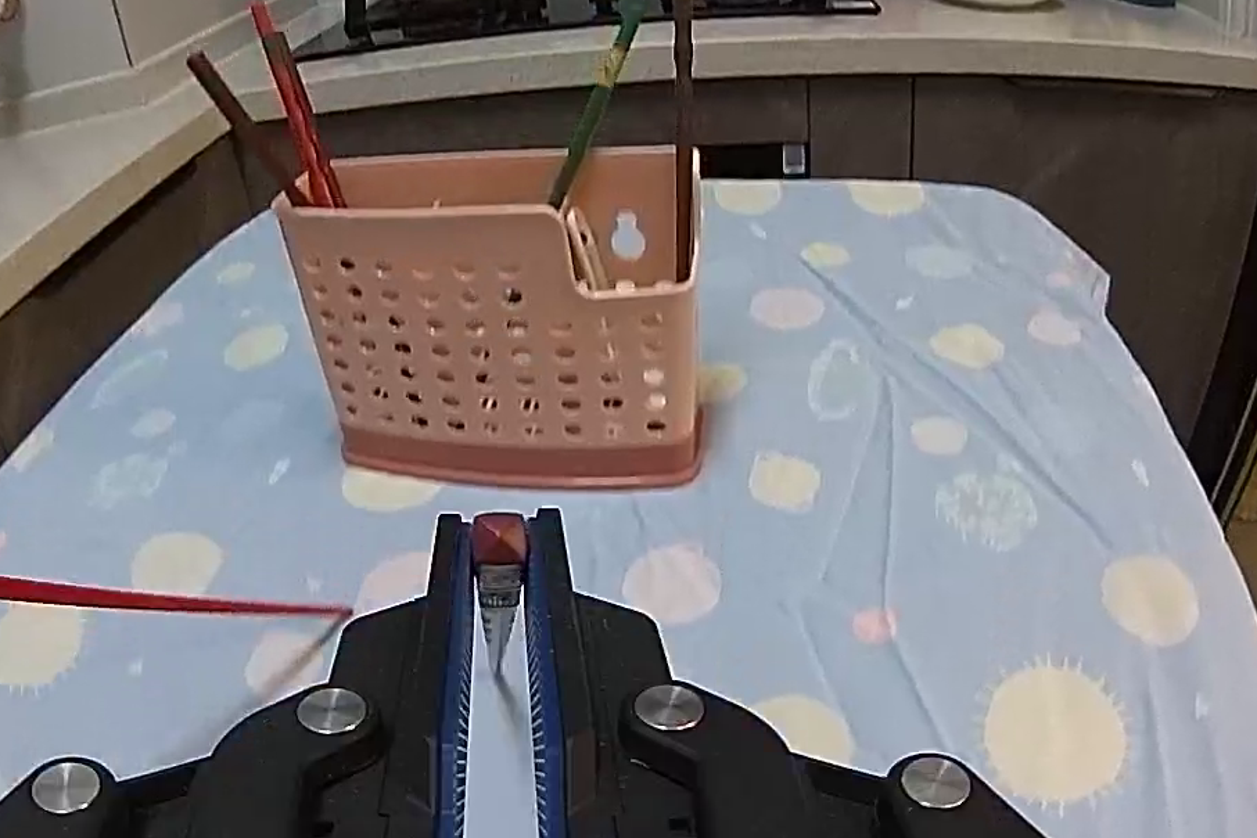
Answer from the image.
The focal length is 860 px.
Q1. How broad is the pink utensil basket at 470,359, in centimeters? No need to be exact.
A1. Roughly 18 centimeters

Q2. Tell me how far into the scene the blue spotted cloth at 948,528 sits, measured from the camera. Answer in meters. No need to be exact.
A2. Roughly 0.34 meters

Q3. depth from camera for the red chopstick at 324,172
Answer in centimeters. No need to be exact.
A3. Roughly 41 centimeters

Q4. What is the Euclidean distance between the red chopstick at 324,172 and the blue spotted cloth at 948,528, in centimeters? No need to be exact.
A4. Roughly 34 centimeters

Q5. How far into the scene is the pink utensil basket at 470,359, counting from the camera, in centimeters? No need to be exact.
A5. Roughly 38 centimeters

